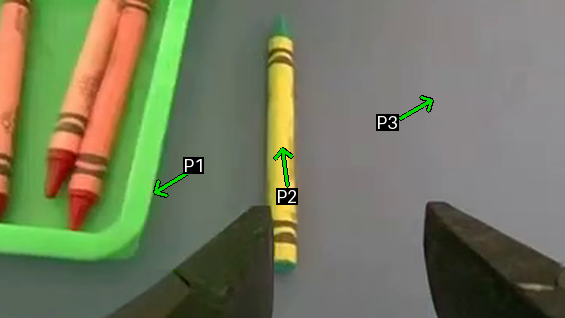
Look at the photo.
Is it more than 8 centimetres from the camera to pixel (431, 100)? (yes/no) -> yes
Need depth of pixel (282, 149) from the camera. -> I'd say 15.0 centimetres.
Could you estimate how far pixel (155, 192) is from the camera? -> Looks like 15.1 centimetres.
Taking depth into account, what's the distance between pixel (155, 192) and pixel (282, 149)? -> Just about 3.9 centimetres.
